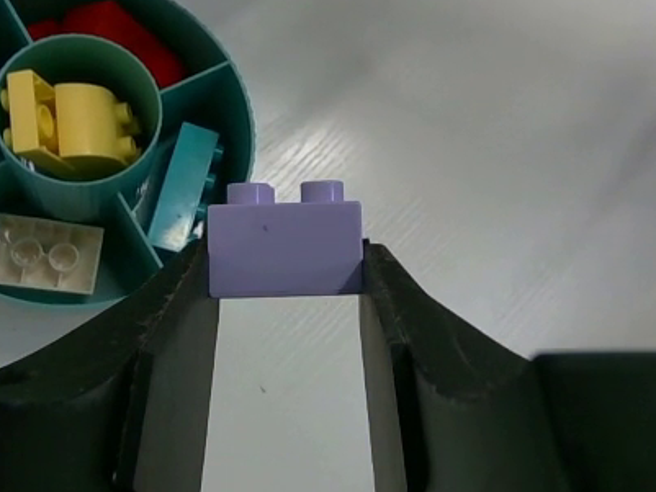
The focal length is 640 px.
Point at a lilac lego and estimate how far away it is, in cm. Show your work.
Location: (270, 250)
Edges: (208, 241), (362, 237)
Apparent size = √((362 − 208)² + (241 − 237)²) = 154 px
Actual size ≈ 3.1 cm
Depth = focal length × actual size / apparent size = 640 × 3.1 / 154 = 12.9 cm
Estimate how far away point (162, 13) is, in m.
0.299
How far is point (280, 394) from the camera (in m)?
0.355
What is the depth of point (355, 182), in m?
0.403
